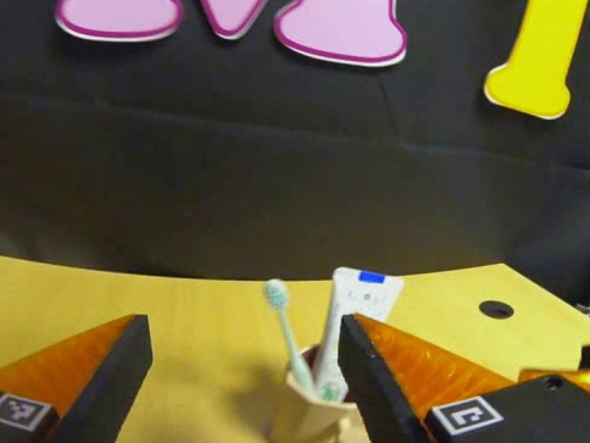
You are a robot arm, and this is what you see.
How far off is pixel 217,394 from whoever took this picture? ~32.5 cm
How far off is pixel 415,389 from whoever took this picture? ~10.6 cm
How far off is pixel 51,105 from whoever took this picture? ~32.2 cm
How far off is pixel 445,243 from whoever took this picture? ~55.2 cm
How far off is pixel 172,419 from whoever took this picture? ~28.5 cm
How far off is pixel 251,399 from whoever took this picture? ~32.7 cm
